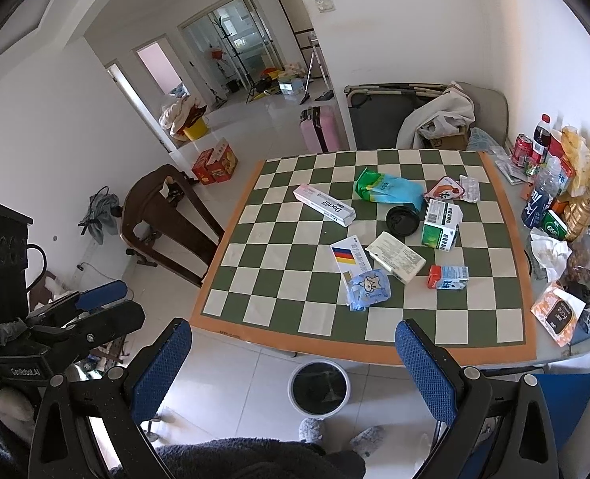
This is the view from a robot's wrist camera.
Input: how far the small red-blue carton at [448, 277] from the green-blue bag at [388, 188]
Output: 30.4 centimetres
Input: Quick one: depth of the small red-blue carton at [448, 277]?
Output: 43.1 centimetres
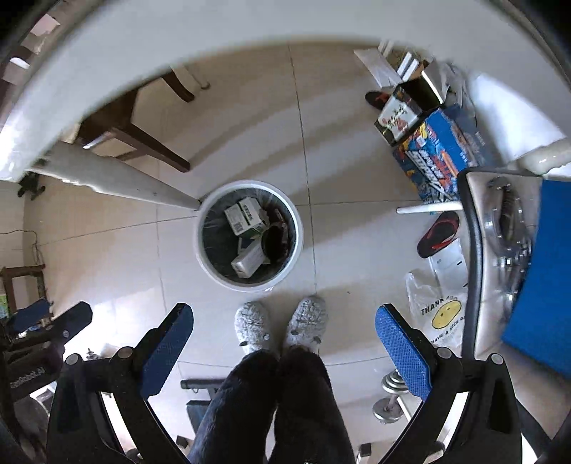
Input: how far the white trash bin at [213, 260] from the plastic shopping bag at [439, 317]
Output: 76.7 centimetres
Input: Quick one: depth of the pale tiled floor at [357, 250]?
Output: 73.3 centimetres
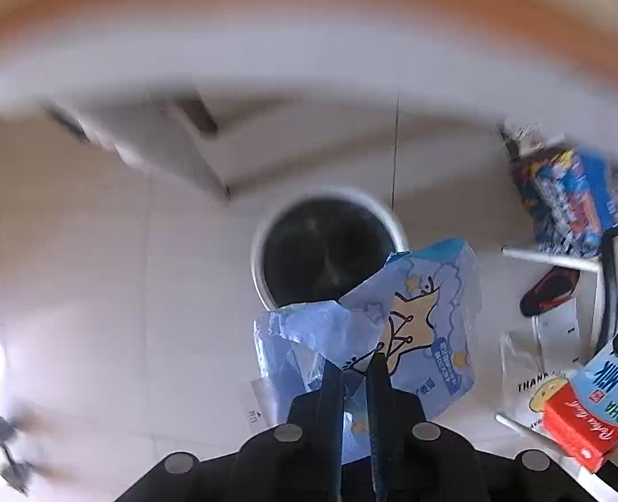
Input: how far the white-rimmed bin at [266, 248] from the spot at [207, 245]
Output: 30.6 centimetres
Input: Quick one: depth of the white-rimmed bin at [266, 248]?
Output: 56.5 centimetres
